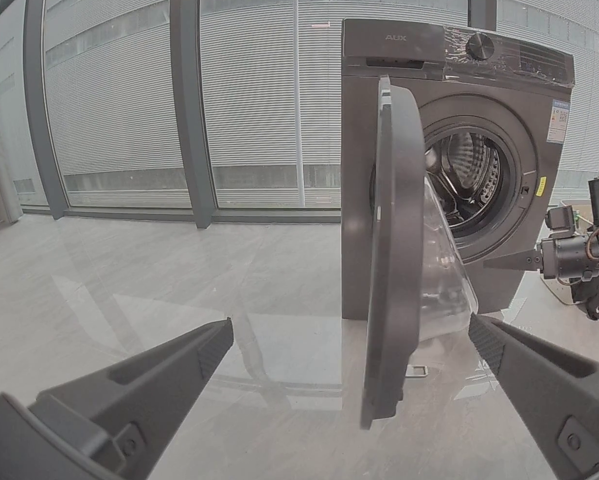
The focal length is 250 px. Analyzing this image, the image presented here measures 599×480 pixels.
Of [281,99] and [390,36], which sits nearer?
[390,36]

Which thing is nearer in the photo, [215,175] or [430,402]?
[430,402]

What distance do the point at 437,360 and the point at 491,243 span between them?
1.187 ft

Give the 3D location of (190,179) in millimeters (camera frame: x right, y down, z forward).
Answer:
(-582, -300, 1282)

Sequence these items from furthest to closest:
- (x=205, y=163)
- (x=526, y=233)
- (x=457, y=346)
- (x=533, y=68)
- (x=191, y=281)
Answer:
(x=205, y=163) → (x=191, y=281) → (x=457, y=346) → (x=526, y=233) → (x=533, y=68)

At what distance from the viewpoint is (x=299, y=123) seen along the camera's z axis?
3.893ft

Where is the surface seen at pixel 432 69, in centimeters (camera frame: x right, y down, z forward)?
(25.7, -33.4, 38.3)

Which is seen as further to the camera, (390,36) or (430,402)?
(430,402)

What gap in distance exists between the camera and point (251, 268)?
1083 millimetres

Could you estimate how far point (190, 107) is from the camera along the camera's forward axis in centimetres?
113.2

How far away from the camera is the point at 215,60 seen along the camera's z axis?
1.079 m

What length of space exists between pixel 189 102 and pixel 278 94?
449 mm

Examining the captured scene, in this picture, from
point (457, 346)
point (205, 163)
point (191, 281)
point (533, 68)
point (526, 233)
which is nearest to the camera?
point (533, 68)

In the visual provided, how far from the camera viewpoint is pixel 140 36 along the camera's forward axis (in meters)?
1.039

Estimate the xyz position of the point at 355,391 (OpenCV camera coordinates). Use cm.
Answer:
(12.8, 39.1, 60.0)

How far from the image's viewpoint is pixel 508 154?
1.443 ft

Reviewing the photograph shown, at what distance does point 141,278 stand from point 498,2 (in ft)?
7.076

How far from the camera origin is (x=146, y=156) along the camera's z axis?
140.9 centimetres

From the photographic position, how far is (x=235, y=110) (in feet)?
3.940

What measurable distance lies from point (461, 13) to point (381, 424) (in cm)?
163.0

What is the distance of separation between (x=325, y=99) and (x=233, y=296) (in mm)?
967

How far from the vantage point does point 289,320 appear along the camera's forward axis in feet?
2.726

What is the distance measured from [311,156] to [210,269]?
28.81 inches
